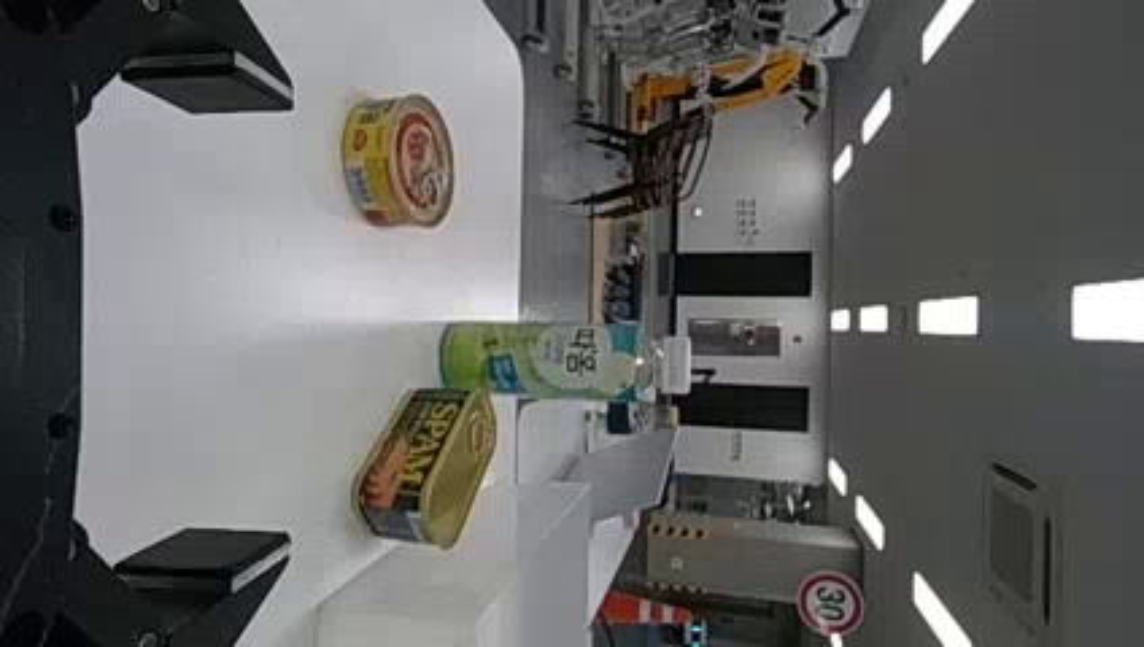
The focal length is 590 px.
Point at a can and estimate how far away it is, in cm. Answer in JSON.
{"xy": [430, 456], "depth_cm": 33.9}
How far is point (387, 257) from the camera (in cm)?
36.3
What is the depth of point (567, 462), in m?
1.202
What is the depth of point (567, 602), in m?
0.539
